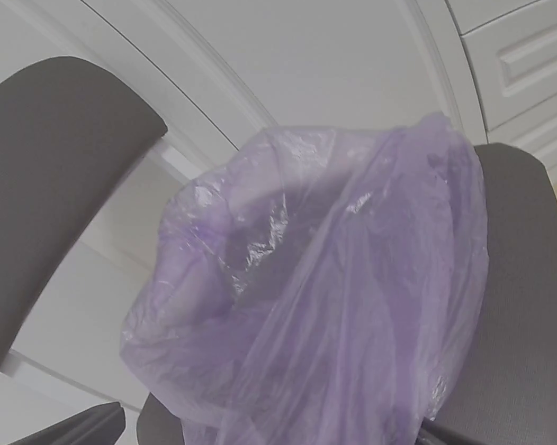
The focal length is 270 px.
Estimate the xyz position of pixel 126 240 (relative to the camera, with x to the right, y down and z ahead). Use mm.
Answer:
(-322, 30, 528)

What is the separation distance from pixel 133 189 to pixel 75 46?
255 mm

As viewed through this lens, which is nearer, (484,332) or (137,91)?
(484,332)

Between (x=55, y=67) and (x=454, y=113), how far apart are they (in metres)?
0.597

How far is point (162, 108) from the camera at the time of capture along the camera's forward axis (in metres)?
0.391

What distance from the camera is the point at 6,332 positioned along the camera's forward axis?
174mm

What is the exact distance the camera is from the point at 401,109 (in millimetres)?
428

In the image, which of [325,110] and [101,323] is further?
[101,323]

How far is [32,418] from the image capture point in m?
0.338

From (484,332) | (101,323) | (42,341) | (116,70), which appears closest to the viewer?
(484,332)

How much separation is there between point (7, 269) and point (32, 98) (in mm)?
202

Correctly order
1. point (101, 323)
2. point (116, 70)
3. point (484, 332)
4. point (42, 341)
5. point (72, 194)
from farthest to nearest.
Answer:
1. point (101, 323)
2. point (42, 341)
3. point (116, 70)
4. point (72, 194)
5. point (484, 332)

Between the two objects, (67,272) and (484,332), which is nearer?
(484,332)

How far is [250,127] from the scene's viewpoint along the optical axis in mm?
429

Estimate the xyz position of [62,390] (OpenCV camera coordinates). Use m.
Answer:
(-0.239, 0.178, 0.208)

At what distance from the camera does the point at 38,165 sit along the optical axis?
9.13 inches

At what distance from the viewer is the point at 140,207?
48.1 centimetres

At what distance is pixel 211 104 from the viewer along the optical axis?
39.9 cm

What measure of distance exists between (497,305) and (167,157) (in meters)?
0.395

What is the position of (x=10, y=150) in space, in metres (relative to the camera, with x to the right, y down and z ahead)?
(-0.280, -0.092, 0.212)

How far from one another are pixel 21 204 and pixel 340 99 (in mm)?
440

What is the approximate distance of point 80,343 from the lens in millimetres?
542

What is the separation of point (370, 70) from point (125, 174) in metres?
0.374
